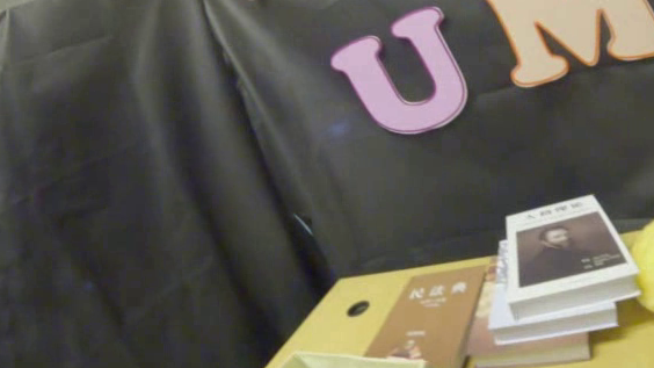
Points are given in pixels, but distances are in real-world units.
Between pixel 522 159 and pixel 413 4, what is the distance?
50.6 centimetres

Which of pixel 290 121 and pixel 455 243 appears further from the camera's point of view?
pixel 290 121

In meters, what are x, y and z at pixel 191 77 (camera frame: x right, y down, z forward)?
(-0.465, -0.417, 1.175)

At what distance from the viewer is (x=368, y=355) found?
55.5cm

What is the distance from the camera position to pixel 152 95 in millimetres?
1083

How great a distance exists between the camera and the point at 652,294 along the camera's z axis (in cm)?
32.5

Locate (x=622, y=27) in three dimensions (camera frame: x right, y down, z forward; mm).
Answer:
(535, -408, 535)

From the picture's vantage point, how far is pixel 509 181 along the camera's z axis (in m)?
0.815

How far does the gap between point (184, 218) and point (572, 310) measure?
3.139ft

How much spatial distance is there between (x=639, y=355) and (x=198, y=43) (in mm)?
1452

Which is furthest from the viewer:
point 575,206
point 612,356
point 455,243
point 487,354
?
point 455,243

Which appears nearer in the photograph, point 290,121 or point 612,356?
point 612,356

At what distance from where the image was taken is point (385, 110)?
960 mm

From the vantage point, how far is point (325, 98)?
1057mm

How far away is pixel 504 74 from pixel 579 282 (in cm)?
56.6

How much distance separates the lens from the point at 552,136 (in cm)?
71.5

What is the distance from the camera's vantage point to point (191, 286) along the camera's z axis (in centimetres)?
94.6

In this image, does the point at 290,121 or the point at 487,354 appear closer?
the point at 487,354

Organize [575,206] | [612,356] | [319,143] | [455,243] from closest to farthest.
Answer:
[612,356] → [575,206] → [455,243] → [319,143]

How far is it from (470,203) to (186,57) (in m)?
1.062

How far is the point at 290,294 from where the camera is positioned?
1.073 meters

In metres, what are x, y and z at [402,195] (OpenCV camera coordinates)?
(0.201, 0.034, 1.001)

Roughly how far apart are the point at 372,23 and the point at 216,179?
2.140 feet
